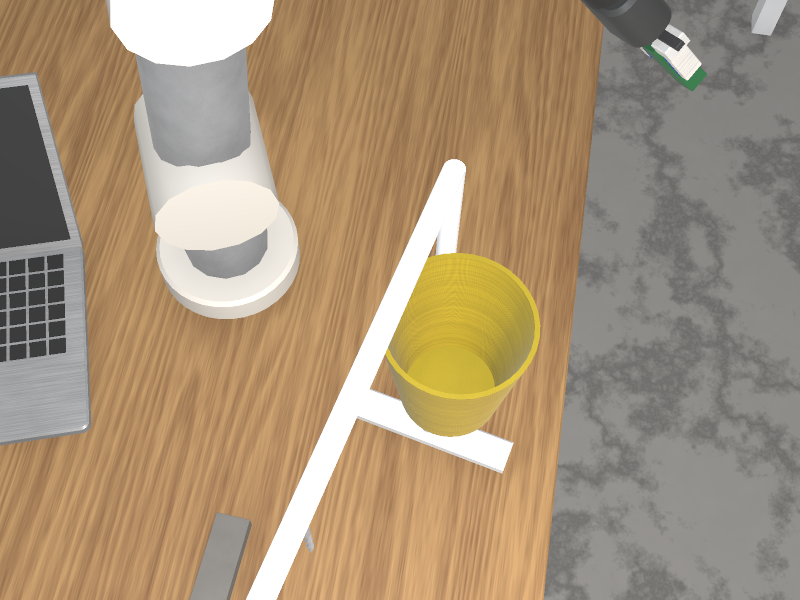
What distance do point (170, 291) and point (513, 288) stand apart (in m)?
0.544

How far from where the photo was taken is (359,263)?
3.624ft

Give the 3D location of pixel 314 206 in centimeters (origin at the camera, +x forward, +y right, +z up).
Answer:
(113.5, -9.1, 9.9)

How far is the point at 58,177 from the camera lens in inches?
41.49

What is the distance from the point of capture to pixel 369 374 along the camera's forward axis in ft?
1.841

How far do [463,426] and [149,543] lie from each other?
0.440 m

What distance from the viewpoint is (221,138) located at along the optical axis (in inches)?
33.81

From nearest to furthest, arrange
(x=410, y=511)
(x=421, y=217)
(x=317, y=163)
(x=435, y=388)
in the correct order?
(x=421, y=217) → (x=435, y=388) → (x=410, y=511) → (x=317, y=163)

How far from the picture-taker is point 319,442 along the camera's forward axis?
545mm

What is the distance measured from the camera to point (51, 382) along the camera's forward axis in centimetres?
102.9

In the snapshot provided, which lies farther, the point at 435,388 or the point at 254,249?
the point at 254,249

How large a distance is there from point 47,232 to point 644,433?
1.255 metres

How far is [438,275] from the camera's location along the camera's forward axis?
25.08 inches

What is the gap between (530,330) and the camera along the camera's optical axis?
0.614 metres

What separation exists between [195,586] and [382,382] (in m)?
0.258

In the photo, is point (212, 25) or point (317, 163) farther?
point (317, 163)

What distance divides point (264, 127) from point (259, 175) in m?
0.291

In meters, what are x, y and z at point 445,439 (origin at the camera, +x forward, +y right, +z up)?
(1.007, 0.043, -0.131)

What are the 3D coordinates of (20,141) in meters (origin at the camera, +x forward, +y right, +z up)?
(1.028, -0.364, 0.152)

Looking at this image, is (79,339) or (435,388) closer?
(435,388)

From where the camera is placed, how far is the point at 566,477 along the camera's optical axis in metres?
1.948

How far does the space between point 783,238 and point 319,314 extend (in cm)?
140.5

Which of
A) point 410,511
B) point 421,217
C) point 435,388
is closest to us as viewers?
point 421,217
